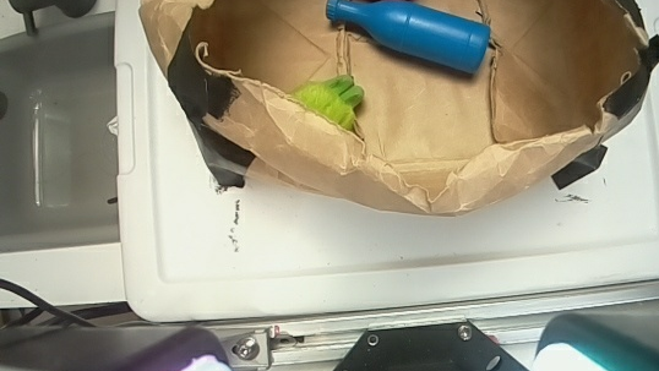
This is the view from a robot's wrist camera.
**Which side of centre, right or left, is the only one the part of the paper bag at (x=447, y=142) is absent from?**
left

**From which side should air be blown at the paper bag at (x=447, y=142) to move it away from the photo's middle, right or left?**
left

